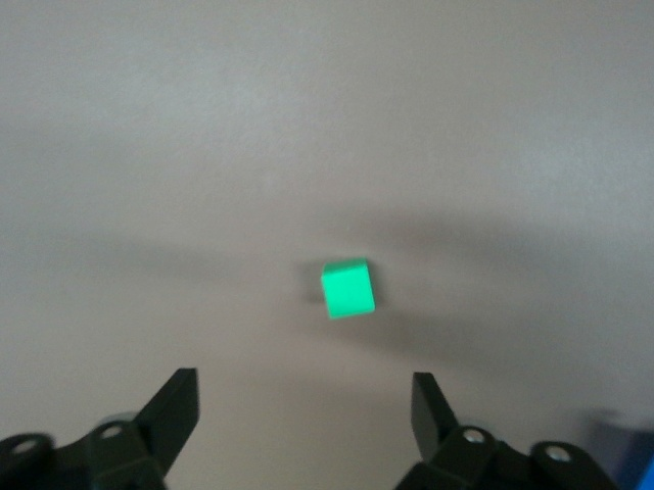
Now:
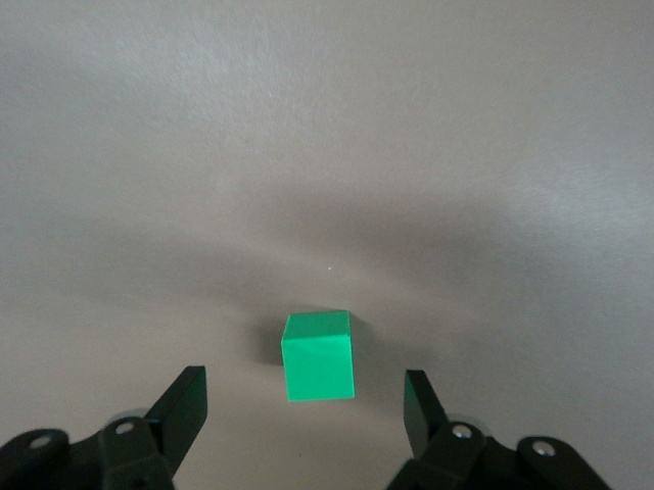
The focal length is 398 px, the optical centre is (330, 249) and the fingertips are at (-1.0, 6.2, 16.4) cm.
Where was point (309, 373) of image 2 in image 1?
[344, 295]
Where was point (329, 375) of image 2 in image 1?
[357, 295]
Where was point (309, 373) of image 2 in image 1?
[344, 295]
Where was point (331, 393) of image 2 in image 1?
[358, 308]
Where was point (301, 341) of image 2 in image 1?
[335, 275]
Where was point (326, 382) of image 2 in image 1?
[356, 300]
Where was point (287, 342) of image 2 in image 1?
[325, 277]
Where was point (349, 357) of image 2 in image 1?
[370, 281]
